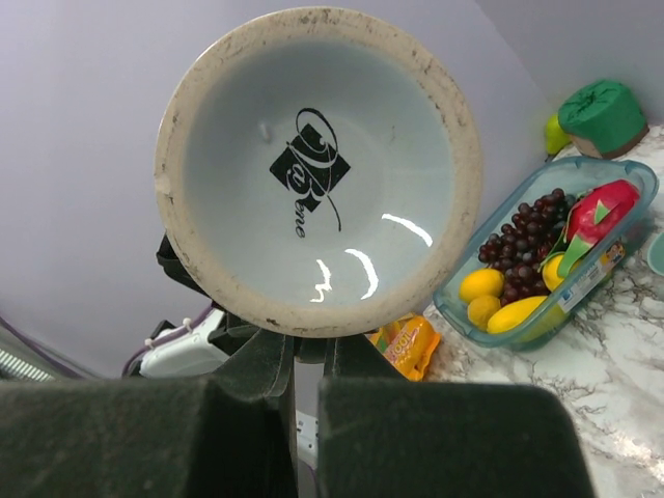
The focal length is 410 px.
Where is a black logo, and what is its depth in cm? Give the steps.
Location: (309, 168)
Endpoints: (284, 185), (343, 160)
Size in pixels = sqrt((343 - 284)^2 + (185 - 160)^2) = 64 px
Actual size ≈ 1.5 cm
Distance from the camera = focal length * actual size / size in pixels = 410 * 1.5 / 64 = 9.6 cm
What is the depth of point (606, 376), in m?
0.527
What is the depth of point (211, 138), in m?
0.084
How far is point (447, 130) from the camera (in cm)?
8.6
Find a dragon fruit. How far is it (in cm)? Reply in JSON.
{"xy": [607, 202], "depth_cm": 58.7}
